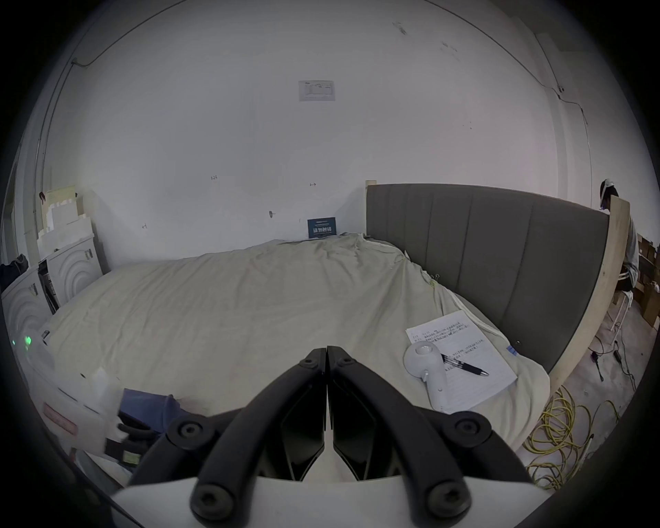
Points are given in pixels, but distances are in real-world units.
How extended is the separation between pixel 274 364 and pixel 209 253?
1015 millimetres

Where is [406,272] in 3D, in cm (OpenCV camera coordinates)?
(23.6, 2.4, 58.1)

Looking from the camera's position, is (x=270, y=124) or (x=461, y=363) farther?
(x=270, y=124)

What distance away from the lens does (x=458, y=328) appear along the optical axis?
13.53 inches

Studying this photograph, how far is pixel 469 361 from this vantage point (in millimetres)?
266

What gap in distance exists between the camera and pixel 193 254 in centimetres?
111.6

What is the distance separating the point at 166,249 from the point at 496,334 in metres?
1.69

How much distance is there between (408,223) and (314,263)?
390 mm

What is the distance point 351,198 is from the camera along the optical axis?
1.19 m

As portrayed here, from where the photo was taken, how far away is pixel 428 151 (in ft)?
3.78

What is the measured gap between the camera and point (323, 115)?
97.1 cm

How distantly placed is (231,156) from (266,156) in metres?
0.22

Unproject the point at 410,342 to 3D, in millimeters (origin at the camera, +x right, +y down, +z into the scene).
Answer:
(162, 157, 356)

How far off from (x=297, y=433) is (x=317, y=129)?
1.30m

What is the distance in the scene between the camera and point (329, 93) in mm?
915

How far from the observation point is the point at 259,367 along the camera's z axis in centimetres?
32.4

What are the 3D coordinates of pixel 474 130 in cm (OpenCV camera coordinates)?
(124.7, -116.1, 111.5)

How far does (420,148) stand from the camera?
3.731 ft

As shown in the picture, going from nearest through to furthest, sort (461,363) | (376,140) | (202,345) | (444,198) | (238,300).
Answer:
(461,363)
(202,345)
(444,198)
(238,300)
(376,140)

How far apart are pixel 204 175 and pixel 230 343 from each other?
3.572ft

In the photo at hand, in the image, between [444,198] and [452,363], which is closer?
[452,363]

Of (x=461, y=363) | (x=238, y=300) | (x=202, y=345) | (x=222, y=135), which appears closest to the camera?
(x=461, y=363)

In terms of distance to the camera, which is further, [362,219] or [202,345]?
[362,219]
